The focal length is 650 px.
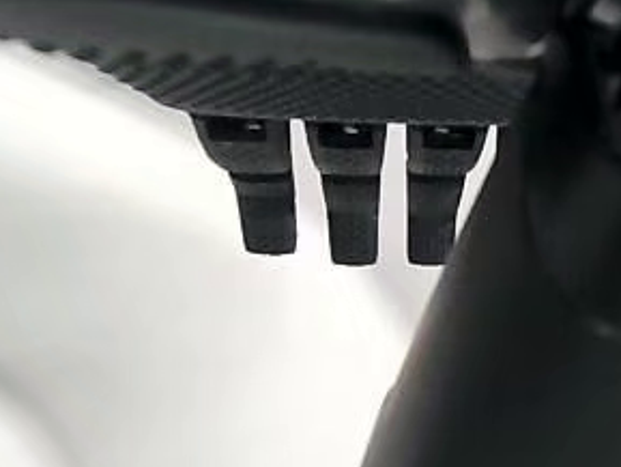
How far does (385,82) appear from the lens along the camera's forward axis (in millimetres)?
65

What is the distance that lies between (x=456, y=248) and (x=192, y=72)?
31 mm

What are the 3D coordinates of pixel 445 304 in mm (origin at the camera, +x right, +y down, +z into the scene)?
(15, 8, 69)

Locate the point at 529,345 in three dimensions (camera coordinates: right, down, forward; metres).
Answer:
(0.021, 0.011, 0.060)

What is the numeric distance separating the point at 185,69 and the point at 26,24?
0.013 metres

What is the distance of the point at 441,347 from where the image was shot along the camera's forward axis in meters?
0.069

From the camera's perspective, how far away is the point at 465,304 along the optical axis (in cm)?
6.6

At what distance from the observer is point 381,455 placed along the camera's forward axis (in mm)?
80

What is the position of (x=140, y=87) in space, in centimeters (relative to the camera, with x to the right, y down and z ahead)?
(-1.7, -1.5, 7.4)

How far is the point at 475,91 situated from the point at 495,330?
0.023 meters

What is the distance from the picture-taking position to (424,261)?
0.138 meters

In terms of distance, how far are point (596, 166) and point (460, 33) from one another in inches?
0.65

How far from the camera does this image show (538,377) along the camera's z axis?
0.198 ft

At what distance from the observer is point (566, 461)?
0.202 feet

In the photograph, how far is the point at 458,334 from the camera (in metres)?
0.067

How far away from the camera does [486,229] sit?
0.064 m
